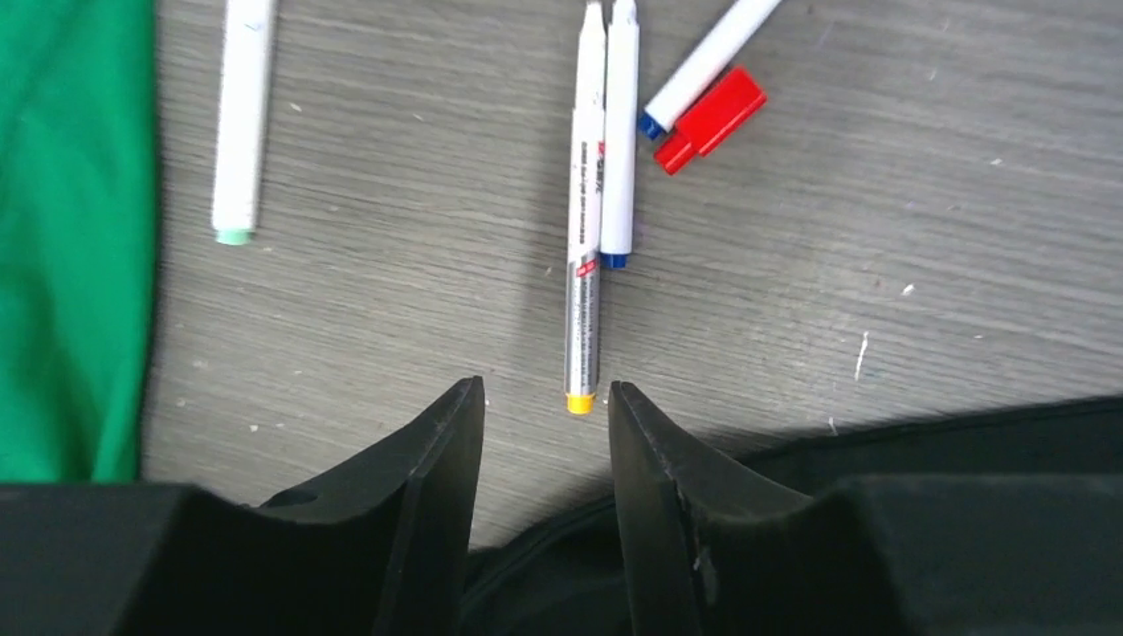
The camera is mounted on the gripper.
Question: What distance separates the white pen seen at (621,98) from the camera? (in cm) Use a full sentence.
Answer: The distance between the lens and the white pen seen at (621,98) is 16.7 centimeters.

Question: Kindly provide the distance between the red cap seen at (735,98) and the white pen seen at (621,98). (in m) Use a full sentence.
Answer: The straight-line distance between the red cap seen at (735,98) and the white pen seen at (621,98) is 0.032 meters.

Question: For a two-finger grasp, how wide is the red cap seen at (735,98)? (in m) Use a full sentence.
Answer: Measured across, the red cap seen at (735,98) comes to 0.013 meters.

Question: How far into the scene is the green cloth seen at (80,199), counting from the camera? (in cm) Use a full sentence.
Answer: The green cloth seen at (80,199) is at a depth of 20.1 centimeters.

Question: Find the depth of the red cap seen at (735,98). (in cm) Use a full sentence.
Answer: The depth of the red cap seen at (735,98) is 15.8 centimeters.

